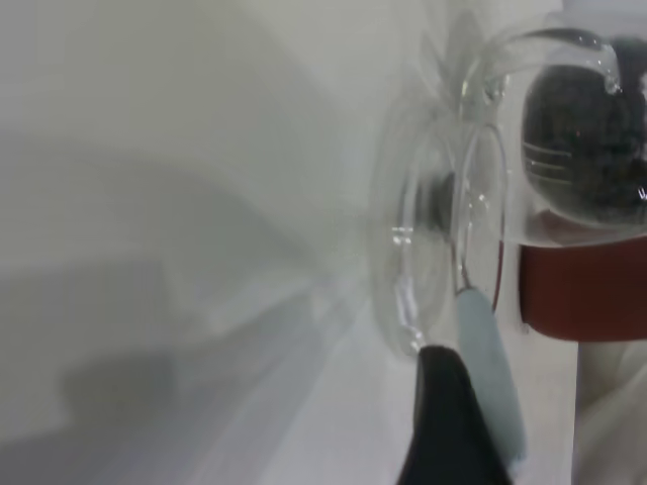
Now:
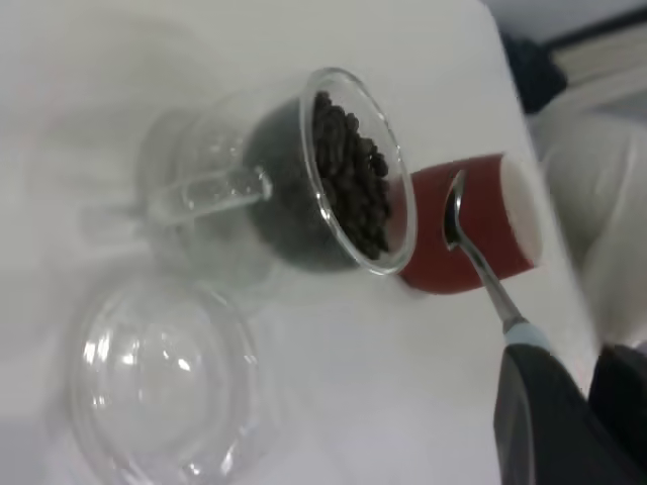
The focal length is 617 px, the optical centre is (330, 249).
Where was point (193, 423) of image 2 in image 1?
[418, 301]
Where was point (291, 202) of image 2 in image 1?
[623, 108]
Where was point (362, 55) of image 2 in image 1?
hidden
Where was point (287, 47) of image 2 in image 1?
[519, 32]
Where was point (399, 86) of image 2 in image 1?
hidden
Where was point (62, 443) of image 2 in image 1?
[362, 230]
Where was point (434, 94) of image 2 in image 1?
hidden
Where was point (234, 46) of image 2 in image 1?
out of view
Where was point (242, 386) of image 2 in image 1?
[443, 298]
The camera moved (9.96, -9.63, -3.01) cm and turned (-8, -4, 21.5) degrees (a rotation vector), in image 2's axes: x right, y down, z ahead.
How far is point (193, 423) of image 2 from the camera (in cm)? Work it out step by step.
Match in image 1: (418, 301)
Lens distortion: small
Corrected for the turn = (418, 301) rotated by (8, 4, -21.5) degrees = (459, 172)
Disparity in x = 459 - 193 = 266 px
Pixels from centre = 459 - 330 = 129 px
Depth = (focal length · move right - pixels from centre · move ahead) / disparity = (617 · 9.96 - 129 · (-3.01)) / 266 = (6145.32 - (-388.29)) / 266 = 6533.61 / 266 = 24.6 cm
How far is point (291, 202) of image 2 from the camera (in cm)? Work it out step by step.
Match in image 1: (623, 108)
Lens distortion: small
Corrected for the turn = (623, 108) rotated by (8, 4, -21.5) degrees = (598, -108)
Disparity in y = -108 - 202 = -310 px
Pixels from centre = -108 - 249 = -357 px
Depth = (focal length · move down - pixels from centre · move ahead) / disparity = (617 · (-9.63) - (-357) · (-3.01)) / (-310) = (-5941.71 - 1074.57) / (-310) = -7016.28 / (-310) = 22.6 cm
